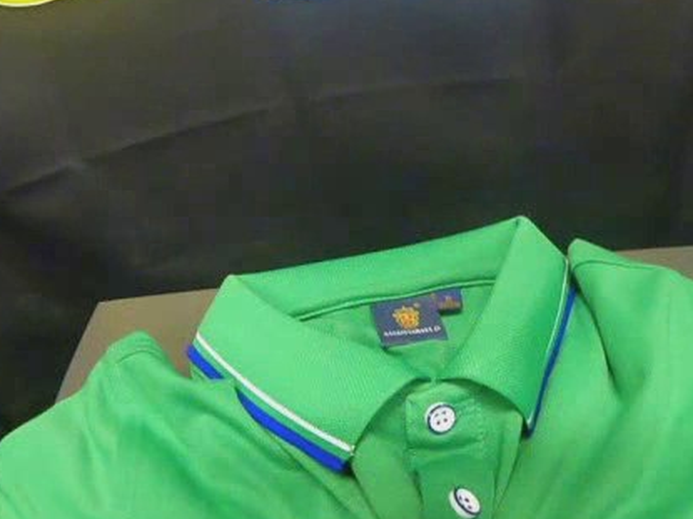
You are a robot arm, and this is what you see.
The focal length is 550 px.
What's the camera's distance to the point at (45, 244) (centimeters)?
About 72.3 cm from the camera.

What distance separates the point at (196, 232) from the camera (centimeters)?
That's 76.3 cm.

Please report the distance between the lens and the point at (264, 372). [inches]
8.0 in from the camera.

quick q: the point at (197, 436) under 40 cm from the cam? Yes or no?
yes

